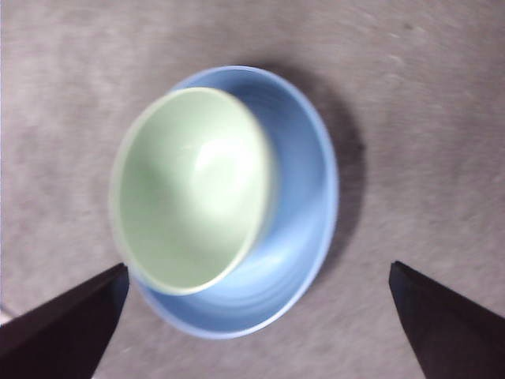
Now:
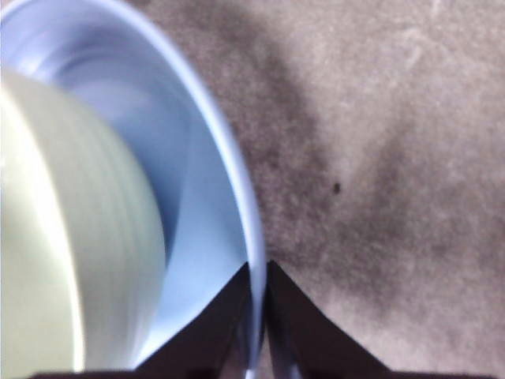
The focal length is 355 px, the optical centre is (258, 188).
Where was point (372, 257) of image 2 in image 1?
[382, 175]
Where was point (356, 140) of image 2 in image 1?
[368, 122]
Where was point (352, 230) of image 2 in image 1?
[371, 164]
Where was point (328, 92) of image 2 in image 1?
[353, 102]
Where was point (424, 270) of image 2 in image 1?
[408, 175]
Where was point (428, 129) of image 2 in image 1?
[400, 112]
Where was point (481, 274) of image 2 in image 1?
[433, 170]
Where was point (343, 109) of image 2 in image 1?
[361, 109]
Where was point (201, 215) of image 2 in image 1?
[289, 171]
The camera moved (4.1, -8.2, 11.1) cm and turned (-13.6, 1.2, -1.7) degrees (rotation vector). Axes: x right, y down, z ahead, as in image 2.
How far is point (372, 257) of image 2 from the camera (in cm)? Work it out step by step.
In image 1: (382, 175)
Lens distortion: small
With the camera's turn undone = (382, 175) rotated by (13.6, -1.2, 1.7) degrees = (380, 92)
Disparity in y = 92 − 257 = -165 px
Pixels from centre = 92 − 188 = -96 px
Depth = (focal length × move down − pixels from centre × move ahead) / disparity = (355 × (-8.2) − (-96) × 11.1) / (-165) = (-2911 − (-1065.6)) / (-165) = -1845.4 / (-165) = 11.2 cm
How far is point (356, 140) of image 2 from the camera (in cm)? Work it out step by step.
In image 1: (368, 122)
Lens distortion: small
With the camera's turn undone = (368, 122) rotated by (13.6, -1.2, 1.7) degrees = (371, 33)
Disparity in y = 33 − 140 = -107 px
Pixels from centre = 33 − 188 = -155 px
Depth = (focal length × move down − pixels from centre × move ahead) / disparity = (355 × (-8.2) − (-155) × 11.1) / (-107) = (-2911 − (-1720.5)) / (-107) = -1190.5 / (-107) = 11.1 cm
